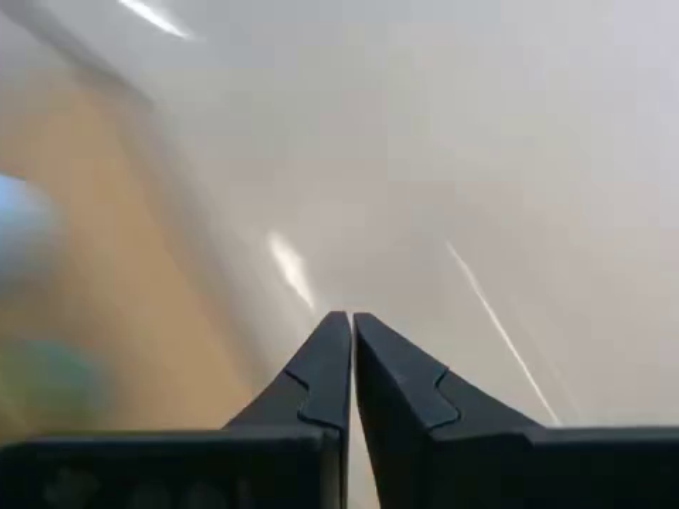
* **camera-to-surface at (x=170, y=102) distance:** 34.6 cm
* **camera-to-surface at (x=521, y=77) distance:** 32.8 cm
* **camera-to-surface at (x=323, y=41) distance:** 33.8 cm
* **camera-to-surface at (x=119, y=406) distance:** 29.8 cm
* **camera-to-surface at (x=224, y=218) distance:** 34.1 cm
* **camera-to-surface at (x=160, y=163) distance:** 34.5 cm
* **the surface at (x=170, y=102) / the surface at (x=224, y=218) distance:** 10.0 cm
* **the surface at (x=433, y=419) depth (from camera):** 6.2 cm
